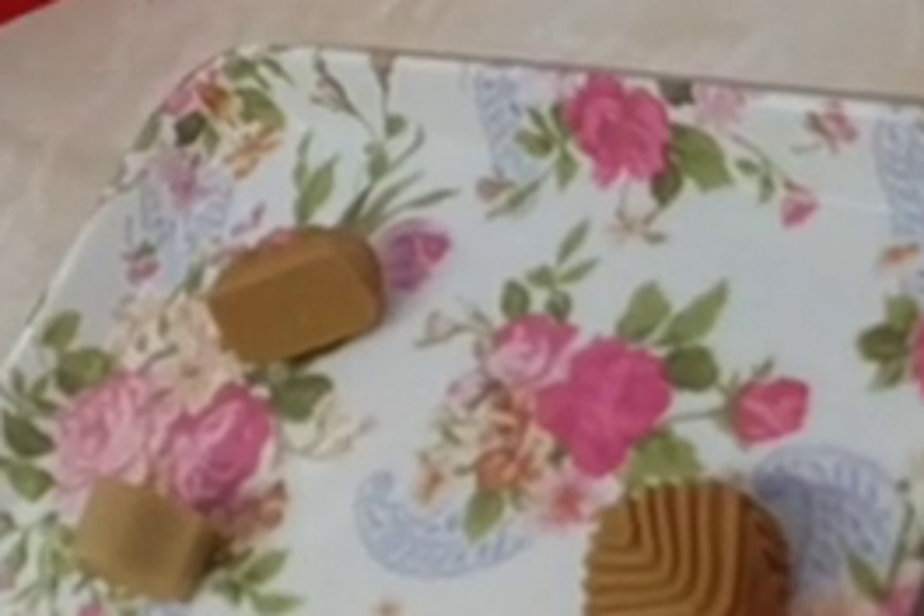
A vertical line starts at the photo's centre and slides sideways. To reach a side edge without ever crossing the tan square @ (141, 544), which way should it slide, right or left? right
From the viewpoint of someone looking back toward the camera, is the tan square on their right or left? right
